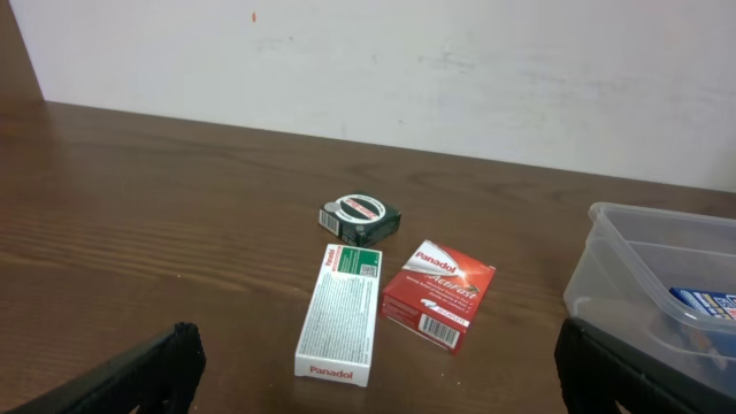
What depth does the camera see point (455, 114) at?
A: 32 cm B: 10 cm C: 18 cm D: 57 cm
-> D
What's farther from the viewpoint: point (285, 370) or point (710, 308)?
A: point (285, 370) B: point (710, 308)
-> B
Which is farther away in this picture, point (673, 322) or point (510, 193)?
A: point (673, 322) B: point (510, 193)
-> B
